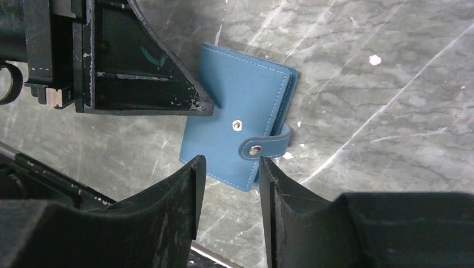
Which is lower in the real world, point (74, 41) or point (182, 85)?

point (182, 85)

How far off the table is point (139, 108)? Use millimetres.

approximately 65 millimetres

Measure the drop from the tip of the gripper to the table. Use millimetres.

approximately 63 millimetres

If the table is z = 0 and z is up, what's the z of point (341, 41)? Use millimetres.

approximately 0 millimetres

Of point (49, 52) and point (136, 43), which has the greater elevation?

point (49, 52)

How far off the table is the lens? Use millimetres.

approximately 193 millimetres

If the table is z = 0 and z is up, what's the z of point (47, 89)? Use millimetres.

approximately 110 millimetres

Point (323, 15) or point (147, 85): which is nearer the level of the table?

point (323, 15)

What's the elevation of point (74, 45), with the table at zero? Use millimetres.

approximately 93 millimetres

